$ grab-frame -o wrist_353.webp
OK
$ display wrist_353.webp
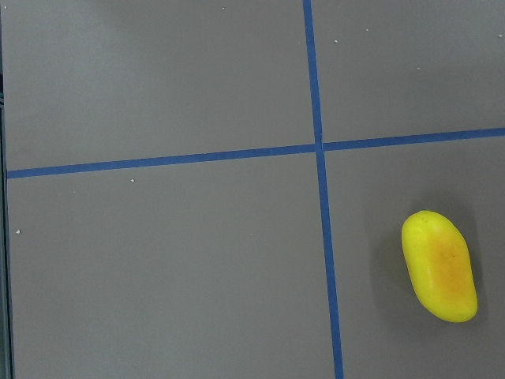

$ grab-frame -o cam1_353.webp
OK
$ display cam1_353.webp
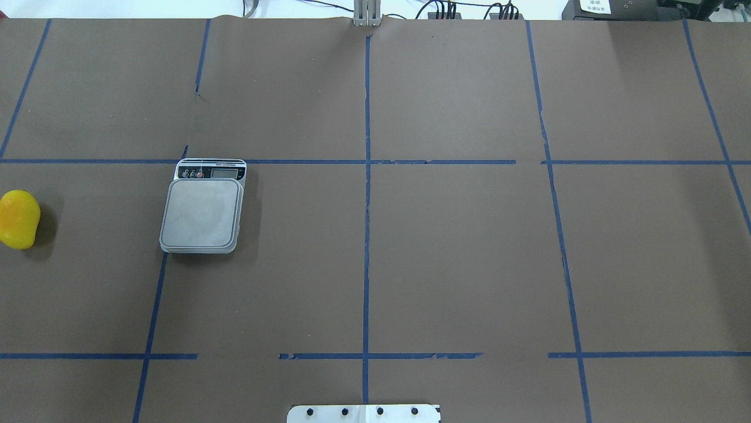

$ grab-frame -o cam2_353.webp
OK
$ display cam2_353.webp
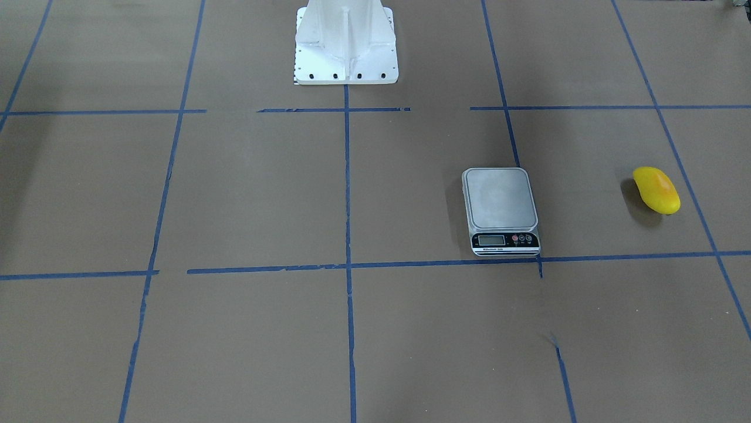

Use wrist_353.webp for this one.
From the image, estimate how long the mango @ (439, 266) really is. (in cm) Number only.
11.5

